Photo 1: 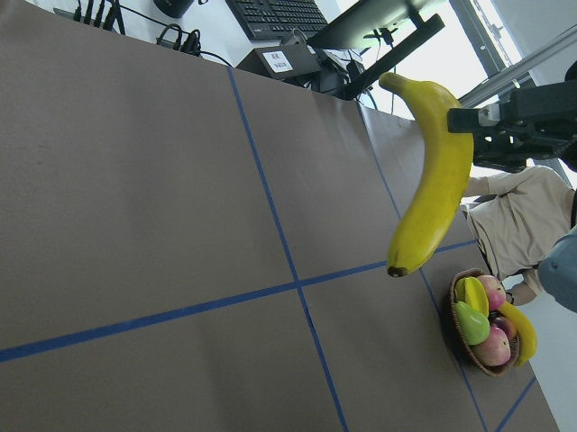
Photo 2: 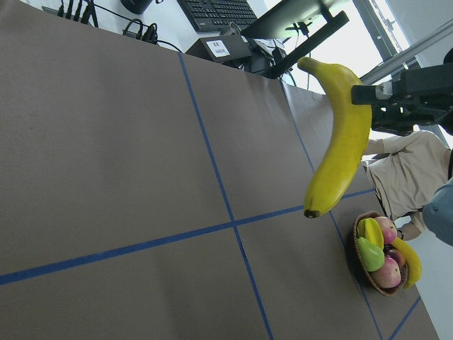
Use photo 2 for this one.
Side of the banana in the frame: right.
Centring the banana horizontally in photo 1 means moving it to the left.
